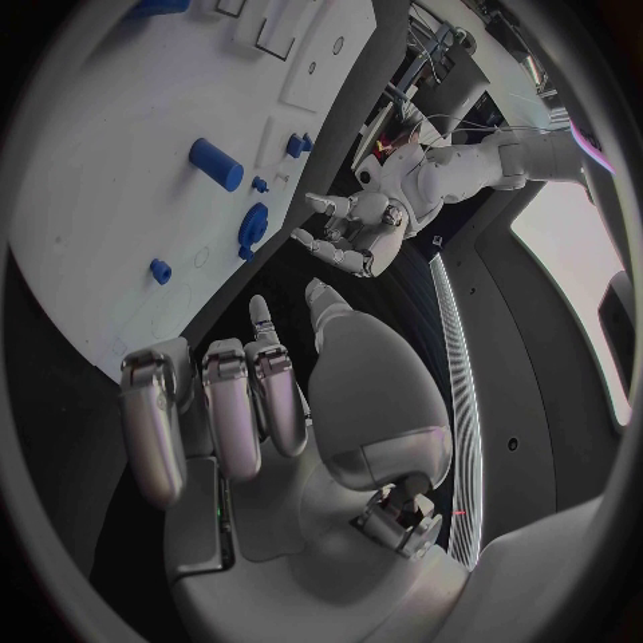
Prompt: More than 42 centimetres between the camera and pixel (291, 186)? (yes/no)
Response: No.

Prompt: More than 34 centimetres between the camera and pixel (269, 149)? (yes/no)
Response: No.

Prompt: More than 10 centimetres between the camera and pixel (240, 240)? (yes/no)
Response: Yes.

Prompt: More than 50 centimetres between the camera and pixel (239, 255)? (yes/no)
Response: No.

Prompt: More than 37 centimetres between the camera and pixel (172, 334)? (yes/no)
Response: No.

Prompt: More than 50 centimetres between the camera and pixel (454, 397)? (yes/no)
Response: Yes.

